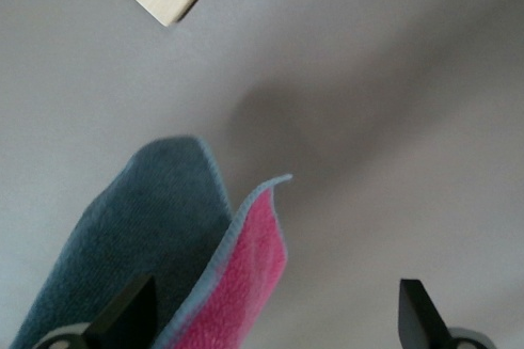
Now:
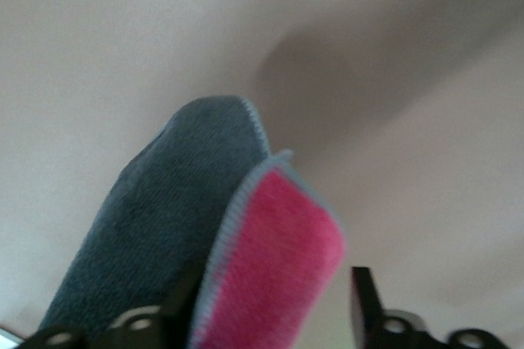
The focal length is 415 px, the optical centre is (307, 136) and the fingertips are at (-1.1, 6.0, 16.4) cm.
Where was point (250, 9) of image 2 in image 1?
[251, 64]
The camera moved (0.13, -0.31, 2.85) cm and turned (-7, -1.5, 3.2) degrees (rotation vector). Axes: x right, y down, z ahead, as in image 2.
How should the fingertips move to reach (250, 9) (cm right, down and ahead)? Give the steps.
Match in image 1: (251, 64)
Lens distortion: small
Corrected for the turn = (251, 64) rotated by (7, 1.5, -3.2) degrees = (255, 14)
Disparity in x = 255 - 250 = 5 px, too small to triangulate
Depth by eye: about 36.6 cm
Right of the camera = (x - centre x) * depth / focal length = (250 - 307) * 36.6 / 415 = -5.0 cm
Down from the camera = (y - centre y) * depth / focal length = (9 - 136) * 36.6 / 415 = -11.2 cm
From the fingertips = (right, down, depth) - fingertips = (-5.0, -11.2, 36.6) - (-1.1, 6.0, 16.4) = (-3.9, -17.2, 20.2) cm
Between the fingers? no
